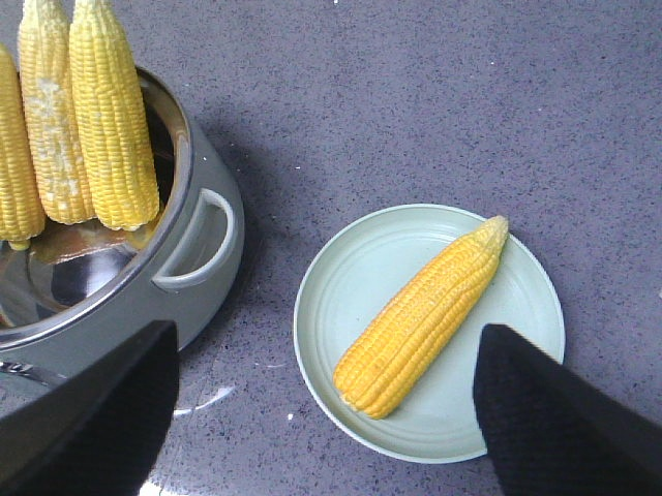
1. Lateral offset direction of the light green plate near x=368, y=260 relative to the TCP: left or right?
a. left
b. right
b. right
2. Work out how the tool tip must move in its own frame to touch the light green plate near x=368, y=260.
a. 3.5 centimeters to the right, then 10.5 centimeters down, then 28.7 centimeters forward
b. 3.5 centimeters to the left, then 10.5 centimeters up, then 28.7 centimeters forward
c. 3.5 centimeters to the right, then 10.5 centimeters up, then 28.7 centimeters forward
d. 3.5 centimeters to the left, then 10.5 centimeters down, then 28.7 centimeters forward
a. 3.5 centimeters to the right, then 10.5 centimeters down, then 28.7 centimeters forward
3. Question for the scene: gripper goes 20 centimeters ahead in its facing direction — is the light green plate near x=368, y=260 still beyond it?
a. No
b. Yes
b. Yes
